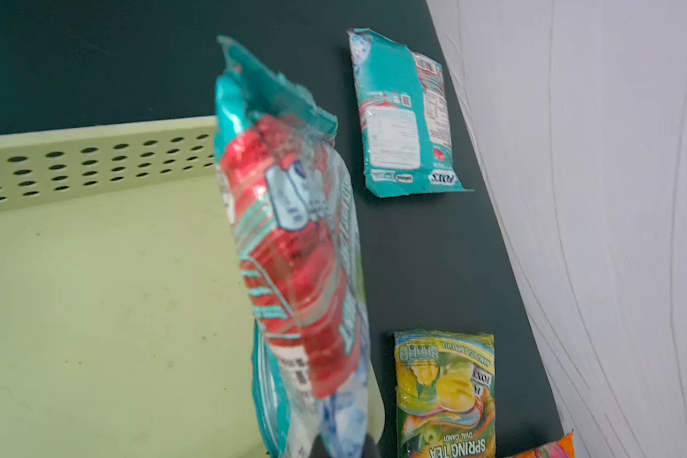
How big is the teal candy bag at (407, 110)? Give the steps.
Real size ≈ 16.0 cm
Edge pixels: (400, 44), (417, 193)
Size in pixels = √((417 − 400)² + (193 − 44)²) = 150 px
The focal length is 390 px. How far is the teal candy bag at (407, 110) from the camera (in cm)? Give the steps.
Distance = focal length × real size ÷ size in pixels = 390 × 16.0 ÷ 150 = 41.6 cm
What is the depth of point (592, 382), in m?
0.459
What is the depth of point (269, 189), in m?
0.071
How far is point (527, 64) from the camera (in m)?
0.459
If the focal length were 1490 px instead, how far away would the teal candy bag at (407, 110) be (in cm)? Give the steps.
Distance = focal length × real size ÷ size in pixels = 1490 × 16.0 ÷ 150 = 158.9 cm
